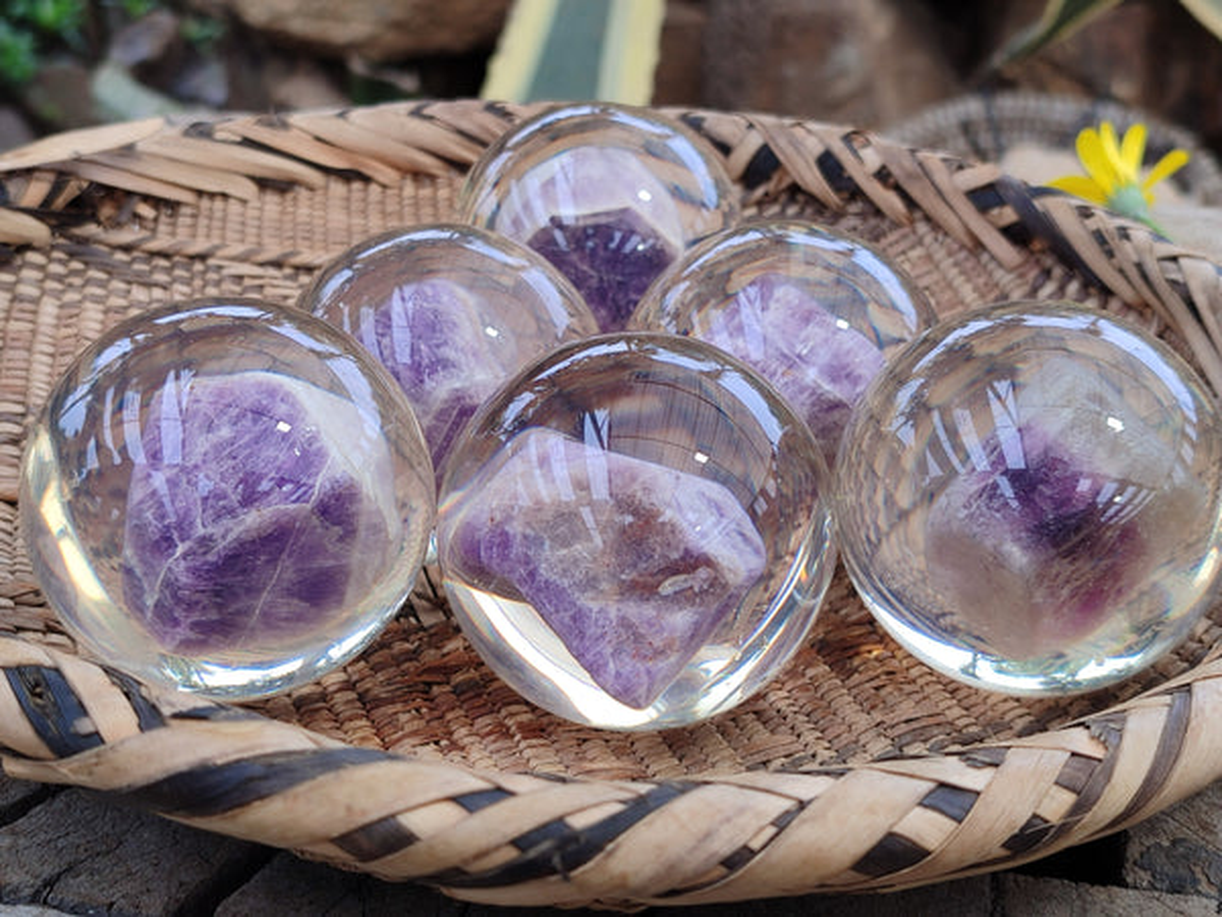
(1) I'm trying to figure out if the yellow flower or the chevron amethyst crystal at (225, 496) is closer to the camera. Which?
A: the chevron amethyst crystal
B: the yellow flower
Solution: A
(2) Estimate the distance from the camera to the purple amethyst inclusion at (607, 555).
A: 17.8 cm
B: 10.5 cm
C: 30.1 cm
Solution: C
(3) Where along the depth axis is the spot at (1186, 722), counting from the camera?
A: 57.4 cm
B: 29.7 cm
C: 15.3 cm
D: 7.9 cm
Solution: B
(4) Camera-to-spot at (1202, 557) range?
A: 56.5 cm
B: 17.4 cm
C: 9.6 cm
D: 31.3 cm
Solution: D
